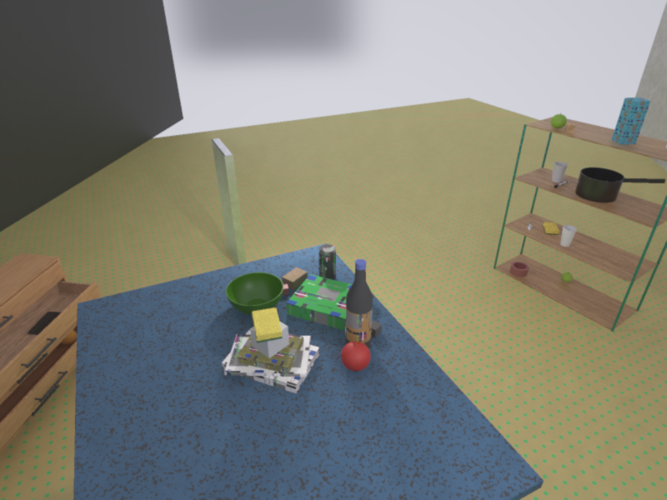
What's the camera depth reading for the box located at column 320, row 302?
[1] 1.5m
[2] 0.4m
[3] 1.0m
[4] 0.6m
[1]
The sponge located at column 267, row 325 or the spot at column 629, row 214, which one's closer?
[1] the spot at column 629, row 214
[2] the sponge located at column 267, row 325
[2]
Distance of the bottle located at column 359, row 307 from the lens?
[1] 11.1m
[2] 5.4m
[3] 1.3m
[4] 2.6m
[3]
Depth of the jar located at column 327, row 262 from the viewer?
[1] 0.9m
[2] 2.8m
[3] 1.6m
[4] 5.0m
[3]
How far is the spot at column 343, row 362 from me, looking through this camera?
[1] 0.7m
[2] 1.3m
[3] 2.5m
[2]
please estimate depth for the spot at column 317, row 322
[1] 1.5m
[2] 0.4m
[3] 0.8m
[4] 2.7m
[1]
